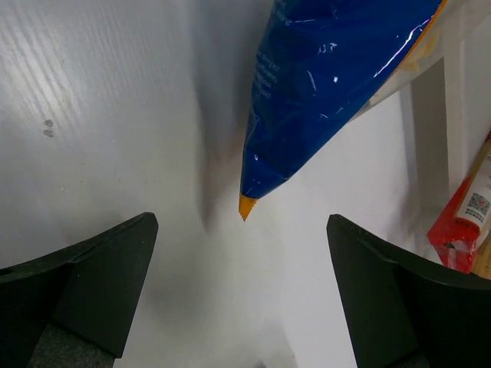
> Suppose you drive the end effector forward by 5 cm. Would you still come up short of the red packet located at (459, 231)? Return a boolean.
True
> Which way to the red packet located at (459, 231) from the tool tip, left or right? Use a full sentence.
To reach the red packet located at (459, 231), the hand has to go right.
